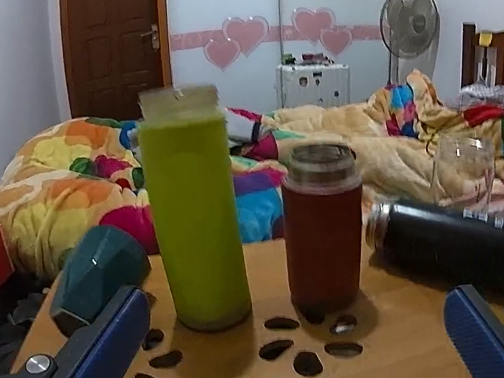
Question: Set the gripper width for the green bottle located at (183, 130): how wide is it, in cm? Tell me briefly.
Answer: Measured across, the green bottle located at (183, 130) comes to 5.8 cm.

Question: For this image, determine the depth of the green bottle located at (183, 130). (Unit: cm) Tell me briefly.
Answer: In camera coordinates, the green bottle located at (183, 130) has a depth of 20.7 cm.

